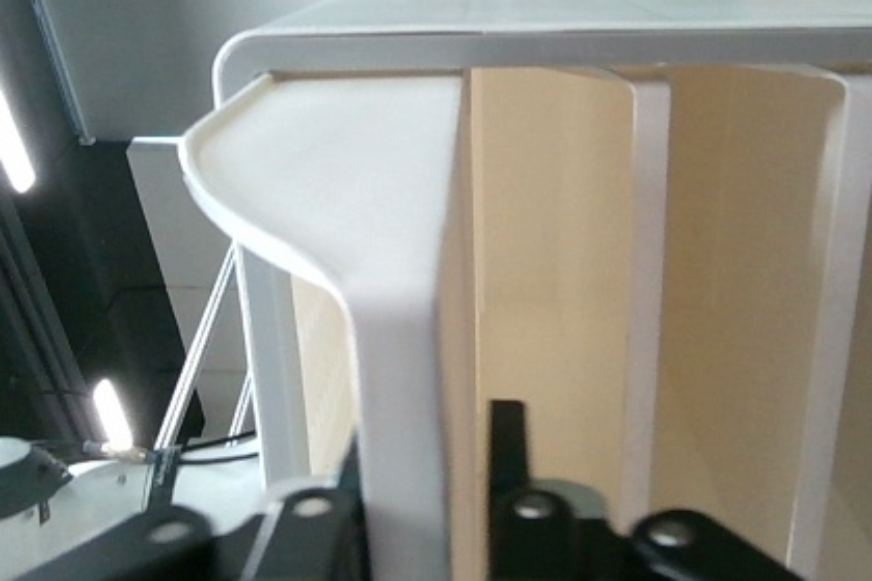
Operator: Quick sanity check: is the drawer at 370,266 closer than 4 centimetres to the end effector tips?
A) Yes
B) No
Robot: B) No
